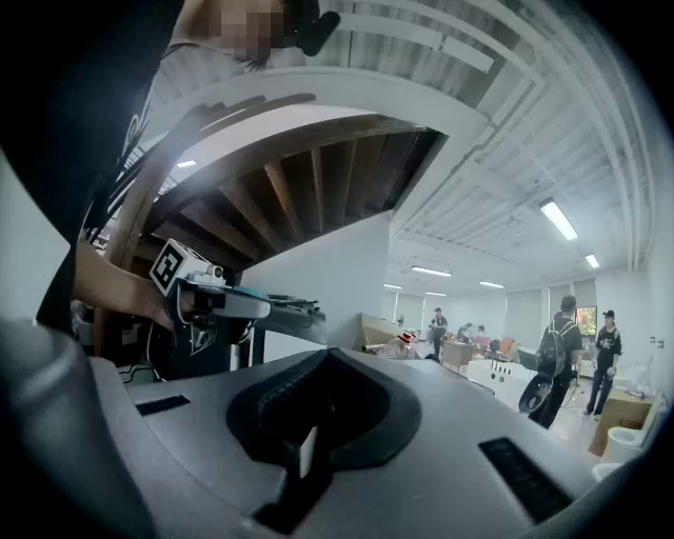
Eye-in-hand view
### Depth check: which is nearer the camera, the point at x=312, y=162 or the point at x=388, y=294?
The point at x=312, y=162.

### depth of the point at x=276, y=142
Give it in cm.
67.1 cm.

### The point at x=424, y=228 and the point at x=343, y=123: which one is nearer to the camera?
The point at x=343, y=123.

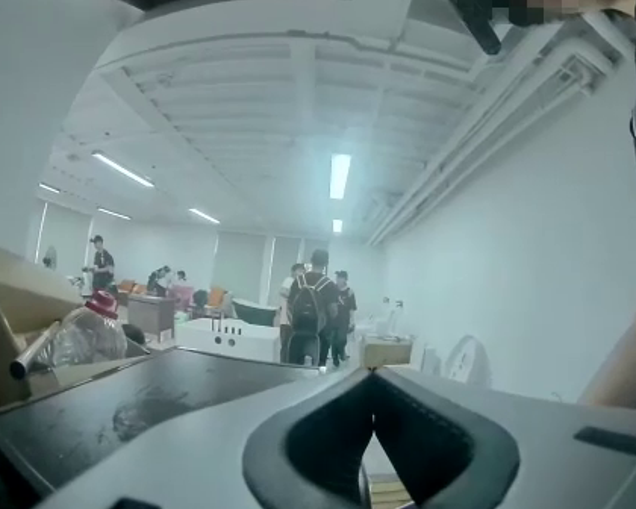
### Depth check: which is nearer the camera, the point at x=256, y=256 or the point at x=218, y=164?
The point at x=218, y=164.

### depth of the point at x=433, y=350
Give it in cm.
227.3 cm.

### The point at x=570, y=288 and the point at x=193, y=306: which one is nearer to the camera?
The point at x=570, y=288.

